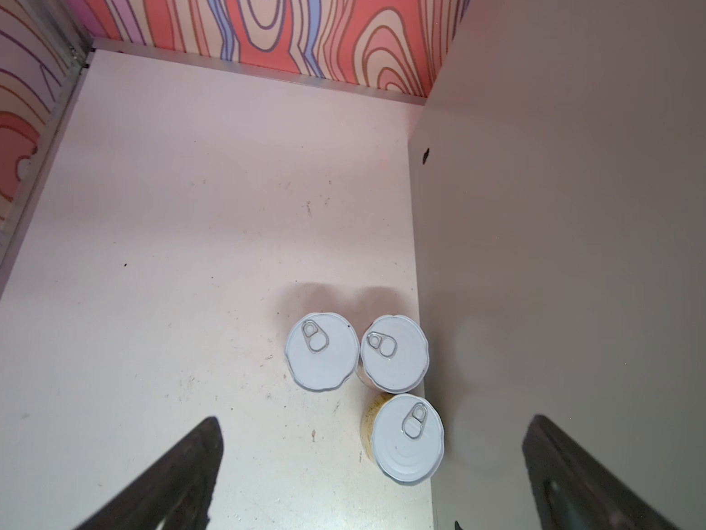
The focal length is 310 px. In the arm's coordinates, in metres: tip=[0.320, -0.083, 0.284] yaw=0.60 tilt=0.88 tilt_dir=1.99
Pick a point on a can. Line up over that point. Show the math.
Can: at (321, 350)
Spot straight below the gripper: (316, 410)
Error right in the image ≈ -0.002 m
Error up in the image ≈ 0.054 m
Image right, in the arm's axes = (cos(yaw), sin(yaw)) = (cos(0.60), sin(0.60)) = (0.825, 0.565)
Image up, in the arm's axes = (-sin(yaw), cos(yaw)) = (-0.565, 0.825)
Move = error right × image right + error up × image up = -0.002 × (0.825, 0.565) + 0.054 × (-0.565, 0.825) = (-0.032, 0.043) m
Goal = tip + move = (0.320, -0.083) + (-0.032, 0.043) = (0.288, -0.040) m
Length of the move = √((-0.032)² + 0.043²) = 0.054 m
Lined up before the move (within 0.02 m)? 0.054 ≥ 0.02, so no
